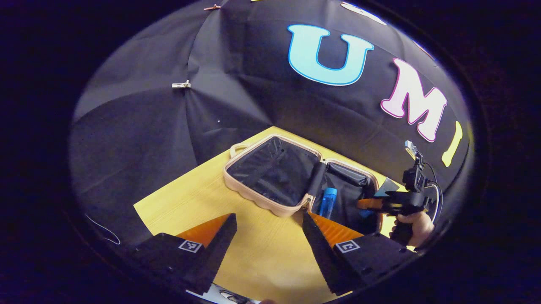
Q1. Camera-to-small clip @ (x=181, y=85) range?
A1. 0.427 m.

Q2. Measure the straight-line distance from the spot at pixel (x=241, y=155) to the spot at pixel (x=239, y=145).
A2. 0.110 m.

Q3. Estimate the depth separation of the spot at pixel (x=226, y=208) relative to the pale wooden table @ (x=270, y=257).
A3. 0.089 m.

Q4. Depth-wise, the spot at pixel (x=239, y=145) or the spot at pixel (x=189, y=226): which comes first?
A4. The spot at pixel (x=189, y=226).

